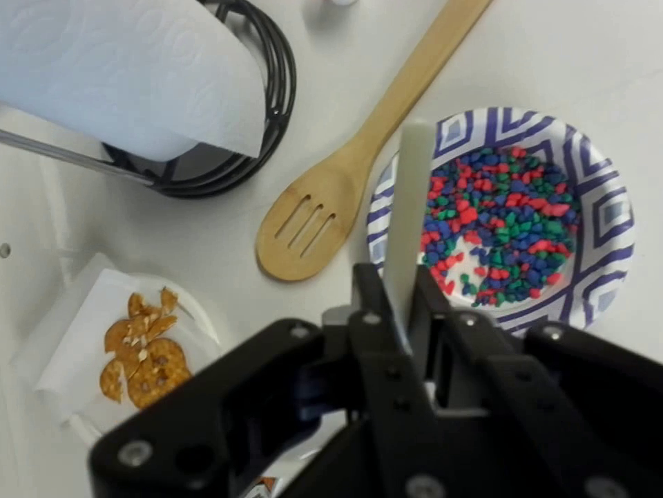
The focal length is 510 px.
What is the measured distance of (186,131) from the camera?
0.905ft

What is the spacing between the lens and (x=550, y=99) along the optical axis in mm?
342

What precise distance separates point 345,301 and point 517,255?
0.387 feet

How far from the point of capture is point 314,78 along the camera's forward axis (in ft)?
1.261

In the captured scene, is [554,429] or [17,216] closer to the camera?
[554,429]

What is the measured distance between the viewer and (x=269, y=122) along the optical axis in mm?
369

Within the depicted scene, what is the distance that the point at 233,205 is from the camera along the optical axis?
1.287 feet

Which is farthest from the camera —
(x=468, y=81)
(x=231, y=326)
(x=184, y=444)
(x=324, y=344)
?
(x=231, y=326)

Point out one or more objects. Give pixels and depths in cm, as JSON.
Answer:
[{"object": "paper towel roll", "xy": [93, 69], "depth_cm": 21.8}, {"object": "slotted wooden spatula", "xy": [305, 232], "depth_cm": 37.1}, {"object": "pale flat stick", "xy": [411, 214], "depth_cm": 15.3}, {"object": "patterned paper bowl", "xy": [609, 214], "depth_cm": 30.0}]

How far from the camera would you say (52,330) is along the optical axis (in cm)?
40.3

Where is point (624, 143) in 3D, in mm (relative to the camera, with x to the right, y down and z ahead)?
(182, -66, 330)

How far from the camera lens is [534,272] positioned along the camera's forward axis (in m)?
0.329

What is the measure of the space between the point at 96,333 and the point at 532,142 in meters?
0.347

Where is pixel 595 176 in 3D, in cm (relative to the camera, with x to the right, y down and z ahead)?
(15.0, -4.1, 30.1)

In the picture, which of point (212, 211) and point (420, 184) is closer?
point (420, 184)

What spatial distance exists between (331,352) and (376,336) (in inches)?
0.46

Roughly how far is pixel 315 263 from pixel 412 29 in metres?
0.182

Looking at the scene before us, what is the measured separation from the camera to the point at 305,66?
387 mm
